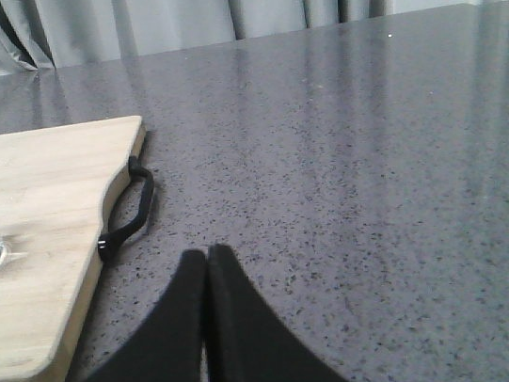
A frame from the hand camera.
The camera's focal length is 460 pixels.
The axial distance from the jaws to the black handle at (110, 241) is 5.1in.
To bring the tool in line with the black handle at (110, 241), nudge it left.
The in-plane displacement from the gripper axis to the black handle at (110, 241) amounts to 2.2in to the left and 2.6in down.
